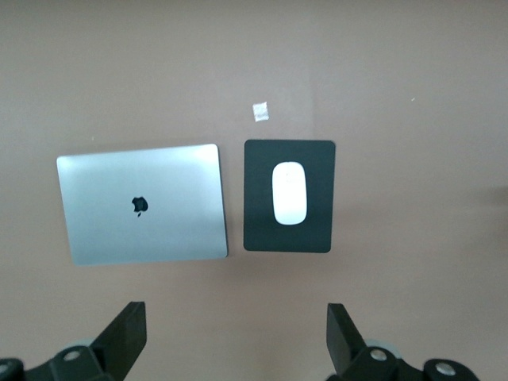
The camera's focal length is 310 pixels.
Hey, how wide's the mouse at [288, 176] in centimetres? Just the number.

6.0

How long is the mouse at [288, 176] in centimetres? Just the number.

11.6

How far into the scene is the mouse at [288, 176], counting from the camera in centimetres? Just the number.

55.3

